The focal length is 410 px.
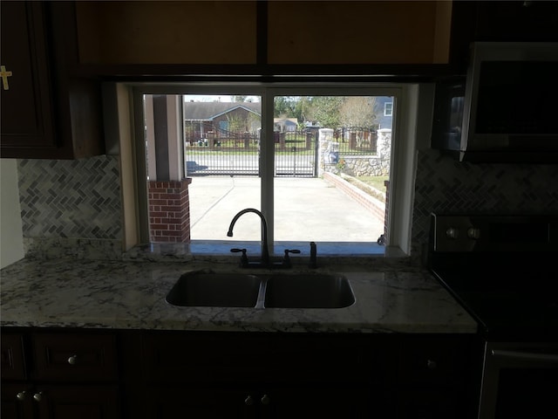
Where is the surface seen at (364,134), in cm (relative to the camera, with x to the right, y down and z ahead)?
(43, -38, 210)

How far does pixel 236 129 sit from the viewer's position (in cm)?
210

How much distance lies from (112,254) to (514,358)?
5.76ft

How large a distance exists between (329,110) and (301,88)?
0.18 metres

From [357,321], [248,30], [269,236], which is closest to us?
[357,321]

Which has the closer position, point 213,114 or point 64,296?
point 64,296

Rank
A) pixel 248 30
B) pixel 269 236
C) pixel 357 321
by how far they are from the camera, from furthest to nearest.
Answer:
1. pixel 269 236
2. pixel 248 30
3. pixel 357 321

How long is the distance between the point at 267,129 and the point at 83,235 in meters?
1.05

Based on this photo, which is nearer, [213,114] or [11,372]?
[11,372]

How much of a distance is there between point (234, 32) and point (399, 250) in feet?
4.32

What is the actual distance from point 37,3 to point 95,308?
116 centimetres

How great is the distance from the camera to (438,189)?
76.1 inches

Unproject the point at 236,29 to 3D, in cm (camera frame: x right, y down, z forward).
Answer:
(-19, -81, 186)

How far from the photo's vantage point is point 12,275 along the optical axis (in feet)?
5.96

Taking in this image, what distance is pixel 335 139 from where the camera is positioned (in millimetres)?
2117

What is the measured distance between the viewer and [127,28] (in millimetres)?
1882

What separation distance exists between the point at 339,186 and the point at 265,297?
2.55 feet

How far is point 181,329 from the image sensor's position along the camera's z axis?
1.45m

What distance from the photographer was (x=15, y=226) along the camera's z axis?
223 cm

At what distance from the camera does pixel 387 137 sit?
211cm

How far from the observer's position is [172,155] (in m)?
2.20

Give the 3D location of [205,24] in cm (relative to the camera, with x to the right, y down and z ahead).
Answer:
(-33, -83, 186)
